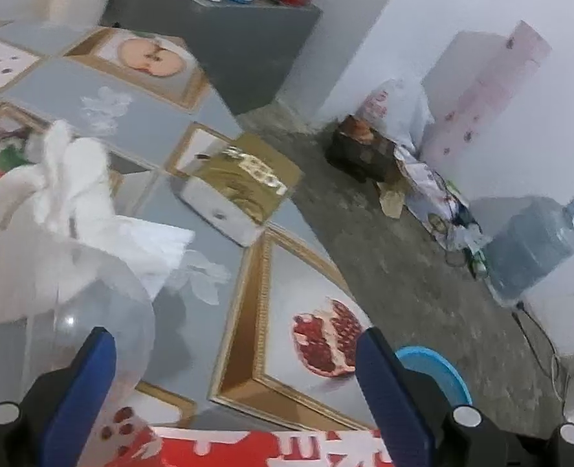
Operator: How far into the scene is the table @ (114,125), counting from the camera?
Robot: Approximately 0.27 m
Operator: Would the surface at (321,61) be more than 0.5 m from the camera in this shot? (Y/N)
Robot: Y
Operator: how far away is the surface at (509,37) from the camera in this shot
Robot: Approximately 1.16 m
